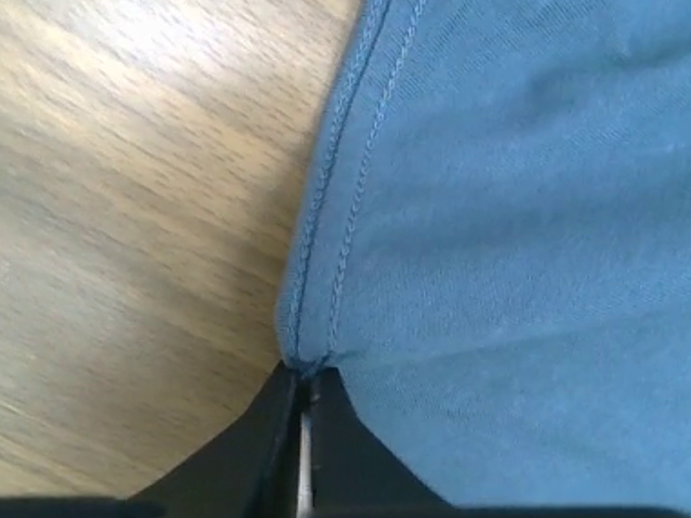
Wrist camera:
point (x=437, y=122) ↔ point (x=486, y=415) distance (centimetres):
6.9
point (x=622, y=111) distance to camera (centimetres):
15.5
point (x=260, y=462) camera distance (centimetres):
9.0
point (x=437, y=122) depth value (centimetres):
15.0
